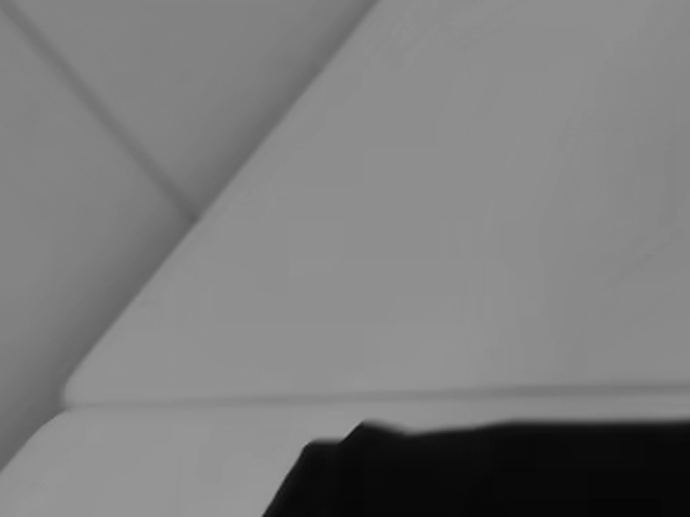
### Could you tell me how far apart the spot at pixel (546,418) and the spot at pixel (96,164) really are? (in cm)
~53.0 cm

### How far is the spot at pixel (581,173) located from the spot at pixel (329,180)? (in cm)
Straight line: 24.2 cm.

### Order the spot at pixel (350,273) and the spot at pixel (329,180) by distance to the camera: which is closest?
Looks like the spot at pixel (350,273).

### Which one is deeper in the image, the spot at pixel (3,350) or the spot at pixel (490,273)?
It would be the spot at pixel (3,350).

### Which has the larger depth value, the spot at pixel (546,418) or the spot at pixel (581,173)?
The spot at pixel (581,173) is further.

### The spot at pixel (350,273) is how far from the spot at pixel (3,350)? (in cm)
They're about 29.4 cm apart.

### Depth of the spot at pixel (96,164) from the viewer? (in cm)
Around 99.4 cm.

